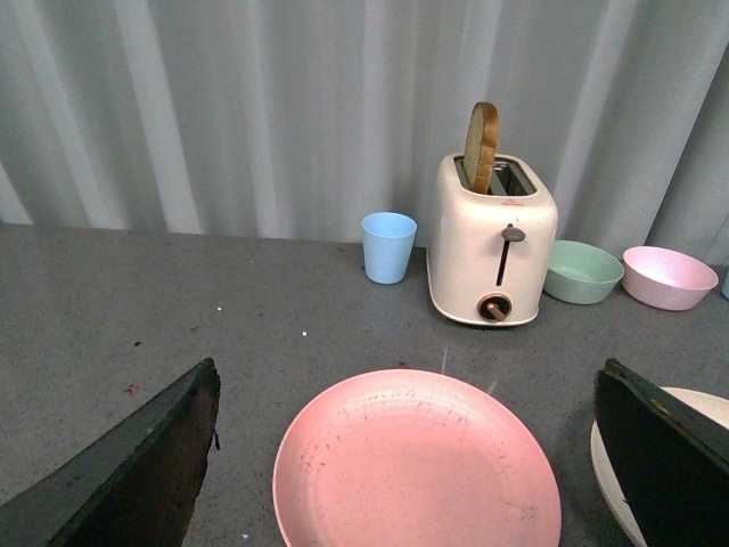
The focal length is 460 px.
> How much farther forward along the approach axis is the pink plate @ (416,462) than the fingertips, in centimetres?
About 19.1 cm.
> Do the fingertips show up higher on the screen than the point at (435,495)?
Yes.
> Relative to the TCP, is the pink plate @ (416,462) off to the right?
yes
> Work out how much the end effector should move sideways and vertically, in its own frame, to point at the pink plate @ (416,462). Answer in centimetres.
Right by 3.8 cm, down by 27.3 cm.
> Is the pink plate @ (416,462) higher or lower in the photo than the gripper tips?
Lower.
